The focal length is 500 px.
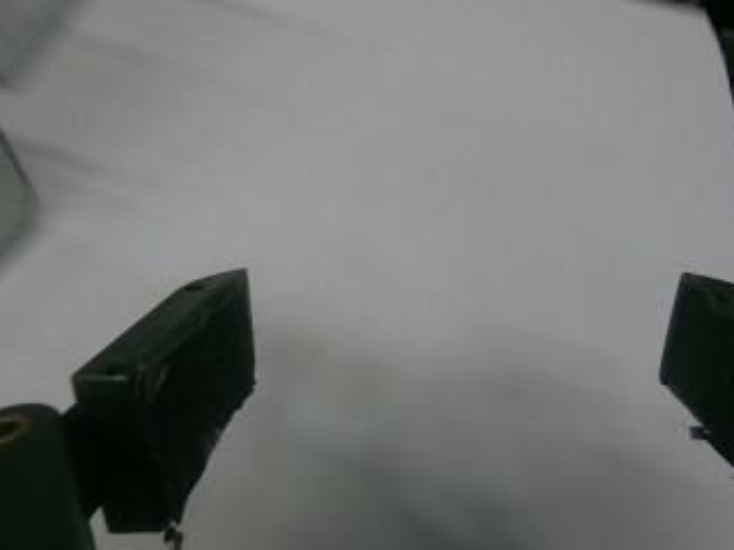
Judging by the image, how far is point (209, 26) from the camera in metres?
0.259

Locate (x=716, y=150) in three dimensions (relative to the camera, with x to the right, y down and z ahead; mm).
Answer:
(178, -64, 239)

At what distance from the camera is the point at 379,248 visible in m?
0.179

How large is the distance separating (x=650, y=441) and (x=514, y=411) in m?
0.042

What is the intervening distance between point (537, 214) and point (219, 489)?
0.150 metres

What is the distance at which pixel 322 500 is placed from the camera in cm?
12.7

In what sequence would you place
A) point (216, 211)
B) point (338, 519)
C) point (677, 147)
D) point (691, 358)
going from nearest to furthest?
point (691, 358) → point (338, 519) → point (216, 211) → point (677, 147)

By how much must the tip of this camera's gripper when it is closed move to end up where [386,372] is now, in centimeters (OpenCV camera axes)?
(-1.2, 2.3, 3.9)

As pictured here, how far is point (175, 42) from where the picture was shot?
0.247 meters

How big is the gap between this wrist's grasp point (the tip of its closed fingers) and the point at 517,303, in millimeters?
68

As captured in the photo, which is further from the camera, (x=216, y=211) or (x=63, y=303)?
(x=216, y=211)

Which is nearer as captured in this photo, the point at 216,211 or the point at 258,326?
the point at 258,326

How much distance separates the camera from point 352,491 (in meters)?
0.129

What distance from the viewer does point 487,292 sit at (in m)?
0.172

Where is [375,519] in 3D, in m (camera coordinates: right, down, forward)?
(0.002, 0.062, 0.126)

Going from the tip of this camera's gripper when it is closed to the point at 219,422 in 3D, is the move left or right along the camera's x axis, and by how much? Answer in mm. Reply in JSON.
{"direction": "left", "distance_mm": 41}

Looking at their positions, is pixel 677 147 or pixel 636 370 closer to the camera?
pixel 636 370

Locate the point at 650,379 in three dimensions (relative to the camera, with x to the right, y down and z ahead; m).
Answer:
(0.093, 0.034, 0.156)

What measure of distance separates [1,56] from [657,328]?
28.9 cm

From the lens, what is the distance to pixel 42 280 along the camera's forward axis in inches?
6.26

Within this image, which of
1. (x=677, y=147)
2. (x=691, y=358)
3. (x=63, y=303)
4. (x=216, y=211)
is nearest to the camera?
(x=691, y=358)

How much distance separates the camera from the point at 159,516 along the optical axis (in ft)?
0.219

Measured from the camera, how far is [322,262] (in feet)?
0.567

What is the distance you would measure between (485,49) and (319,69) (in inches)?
3.85

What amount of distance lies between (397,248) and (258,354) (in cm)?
6.2

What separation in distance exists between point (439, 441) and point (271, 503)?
0.154ft

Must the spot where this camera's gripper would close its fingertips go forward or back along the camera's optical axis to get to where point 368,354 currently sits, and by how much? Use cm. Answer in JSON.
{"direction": "forward", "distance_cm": 4.2}
